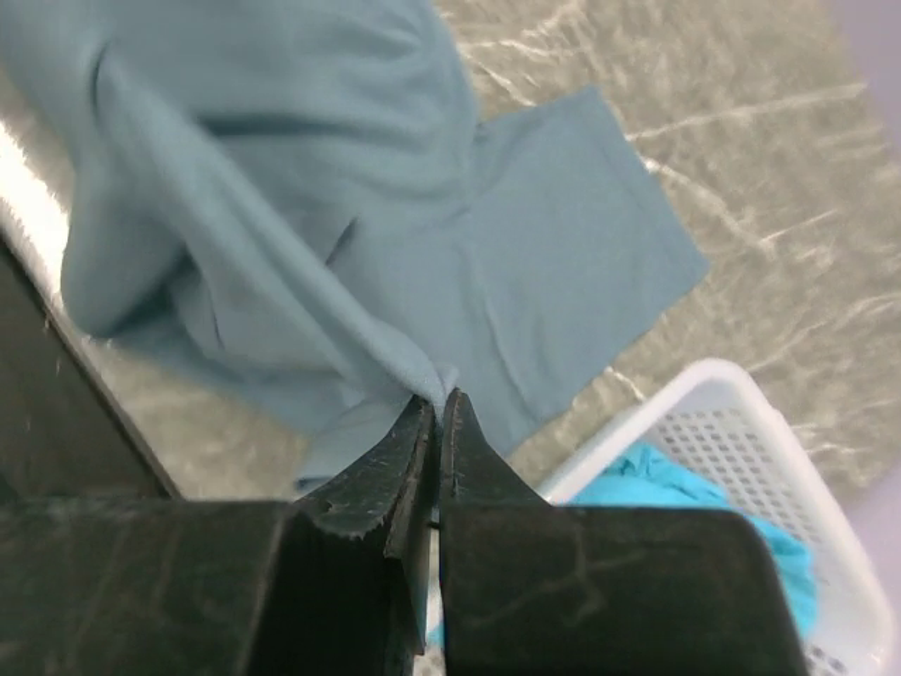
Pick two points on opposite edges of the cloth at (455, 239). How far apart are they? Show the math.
Physical size ≈ 44.0 cm
Endpoints: (69, 239), (689, 239)
Size in the image = 689 − 69 = 620 px
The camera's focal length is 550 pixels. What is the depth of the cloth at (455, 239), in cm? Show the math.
Distance = focal length × physical size / size in the image = 550 × 44.0 / 620 = 39.0 cm
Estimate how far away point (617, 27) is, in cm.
45.5
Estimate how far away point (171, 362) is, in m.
0.35
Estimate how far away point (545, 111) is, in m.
0.43
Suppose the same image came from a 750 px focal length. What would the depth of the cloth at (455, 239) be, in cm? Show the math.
Distance = focal length × physical size / size in the image = 750 × 44.0 / 620 = 53.2 cm
